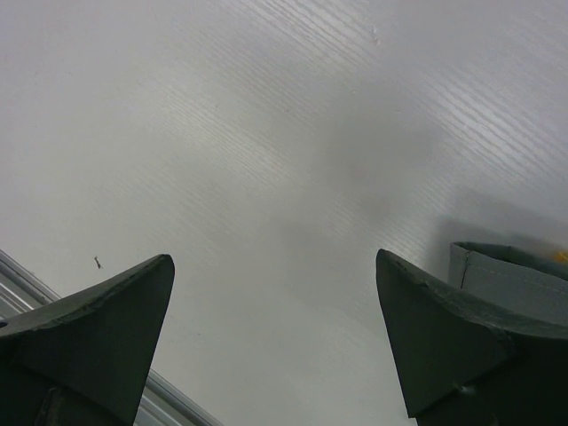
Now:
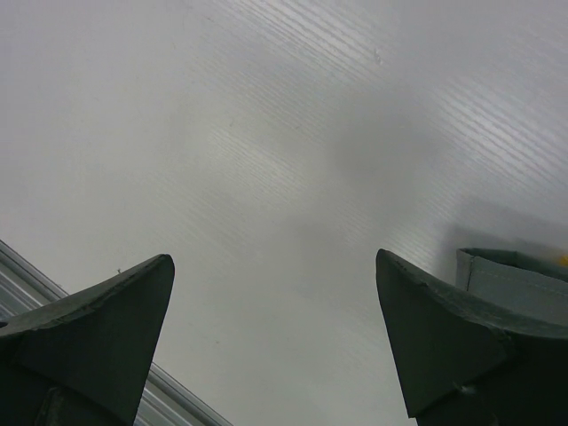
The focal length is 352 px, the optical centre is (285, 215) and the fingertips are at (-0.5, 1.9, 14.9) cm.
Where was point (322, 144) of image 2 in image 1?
[313, 129]
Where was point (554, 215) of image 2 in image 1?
[551, 209]
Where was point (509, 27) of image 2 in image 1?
[516, 8]
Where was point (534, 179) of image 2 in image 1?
[533, 172]
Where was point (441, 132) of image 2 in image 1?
[439, 120]
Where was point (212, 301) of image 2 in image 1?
[195, 292]
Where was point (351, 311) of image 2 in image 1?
[339, 305]
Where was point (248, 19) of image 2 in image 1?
out of view
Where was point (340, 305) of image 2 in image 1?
[327, 300]
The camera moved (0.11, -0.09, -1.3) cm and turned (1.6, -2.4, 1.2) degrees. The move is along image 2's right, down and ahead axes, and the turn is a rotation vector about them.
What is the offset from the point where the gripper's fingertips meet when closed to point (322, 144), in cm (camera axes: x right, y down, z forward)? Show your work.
In image 1: (313, 129)
Lens distortion: small
With the camera's turn undone = (313, 129) rotated by (-1.6, 2.4, -1.2) degrees = (326, 138)
Parallax in y = 138 - 144 = -6 px, too small to triangulate
Depth: about 23.6 cm
Right of the camera = (x - centre x) * depth / focal length = (322 - 285) * 23.6 / 352 = 2.5 cm
Down from the camera = (y - centre y) * depth / focal length = (144 - 215) * 23.6 / 352 = -4.8 cm
Offset = (right, down, depth) - fingertips = (2.5, -4.8, 23.6) - (-0.5, 1.9, 14.9) = (3.0, -6.7, 8.7) cm
Is that point where the fingertips would close? no
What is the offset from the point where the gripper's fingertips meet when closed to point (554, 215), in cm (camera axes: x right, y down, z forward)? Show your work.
In image 1: (551, 209)
Lens distortion: small
With the camera's turn undone = (551, 209) rotated by (-1.6, 2.4, -1.2) degrees = (575, 213)
Parallax in x = 575 - 554 = 21 px
Pixels from centre = 575 - 285 = 290 px
Depth = (focal length * move right - pixels from centre * move ahead) / parallax = (352 * 0.11 - 290 * (-1.3)) / 21 = (38.72 - (-377)) / 21 = 415.72 / 21 = 19.8 cm
Right of the camera: about 15.3 cm
Down from the camera: about 0.0 cm
Offset = (right, down, depth) - fingertips = (15.3, 0.0, 19.8) - (-0.5, 1.9, 14.9) = (15.8, -1.9, 4.9) cm
Is that point where the fingertips would close? no
